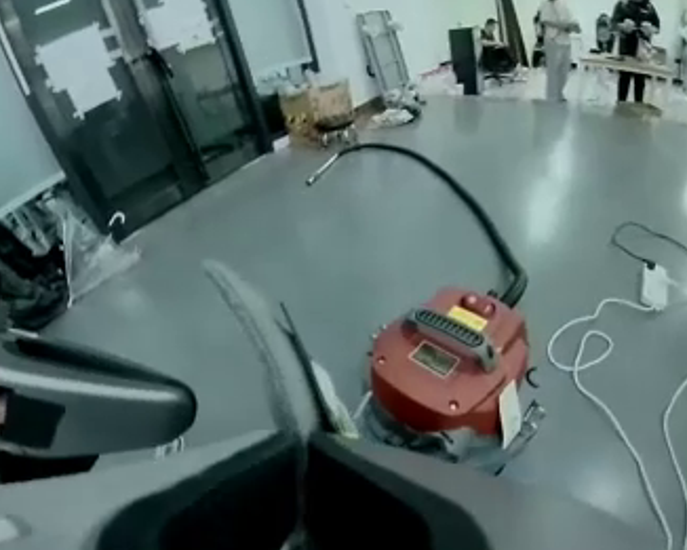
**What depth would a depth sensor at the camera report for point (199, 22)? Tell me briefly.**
Estimated at 2.0 meters.

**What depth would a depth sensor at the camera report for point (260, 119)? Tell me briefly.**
Estimated at 2.7 meters.

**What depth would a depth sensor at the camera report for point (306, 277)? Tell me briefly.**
Estimated at 1.3 meters.

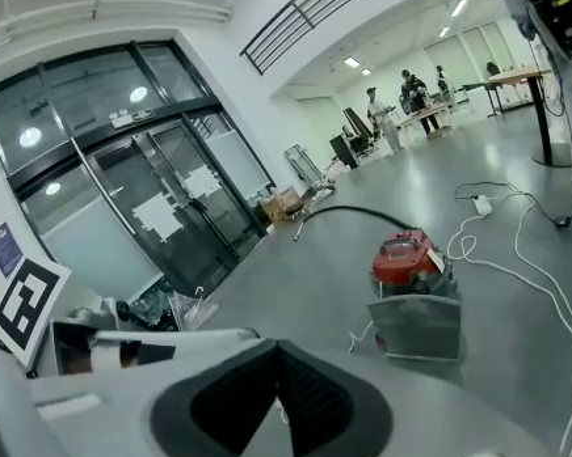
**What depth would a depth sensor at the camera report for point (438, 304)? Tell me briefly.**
Estimated at 0.4 meters.

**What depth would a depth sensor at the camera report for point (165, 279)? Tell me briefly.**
Estimated at 2.2 meters.

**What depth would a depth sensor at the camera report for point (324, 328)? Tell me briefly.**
Estimated at 1.1 meters.

